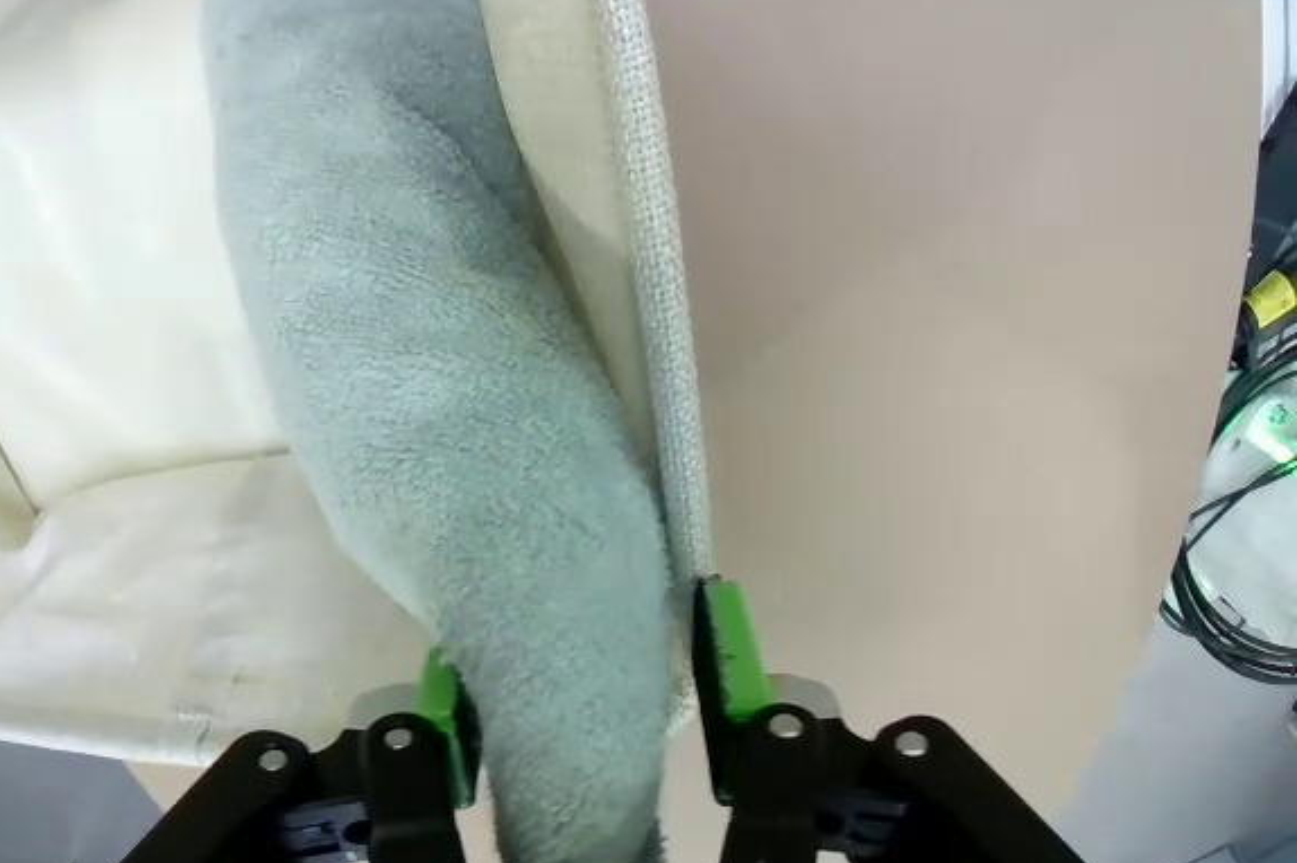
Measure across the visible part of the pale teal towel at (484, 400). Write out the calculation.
Real size ≈ 5.8 cm
Edge pixels: (301, 463), (598, 362)
Size in the image = √((598 − 301)² + (463 − 362)²) = 314 px
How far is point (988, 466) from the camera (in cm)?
31.0
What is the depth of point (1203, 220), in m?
0.256
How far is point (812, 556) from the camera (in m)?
0.328
